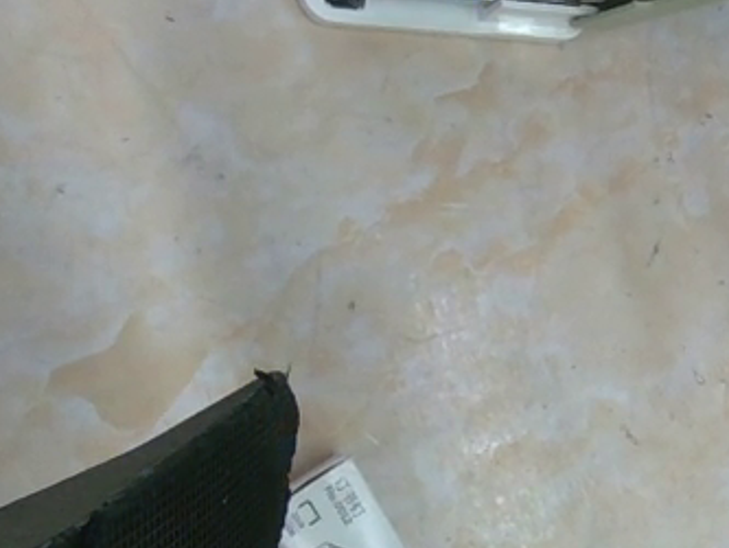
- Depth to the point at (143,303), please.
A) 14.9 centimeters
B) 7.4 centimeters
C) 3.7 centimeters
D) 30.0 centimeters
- D
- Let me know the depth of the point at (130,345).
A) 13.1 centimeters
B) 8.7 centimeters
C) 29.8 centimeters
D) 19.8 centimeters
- C
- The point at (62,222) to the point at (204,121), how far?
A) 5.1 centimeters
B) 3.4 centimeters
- A
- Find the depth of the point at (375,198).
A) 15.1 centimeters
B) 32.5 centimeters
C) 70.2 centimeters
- B
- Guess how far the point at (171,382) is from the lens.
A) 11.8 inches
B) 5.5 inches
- A
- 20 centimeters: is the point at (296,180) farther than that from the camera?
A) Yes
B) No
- A
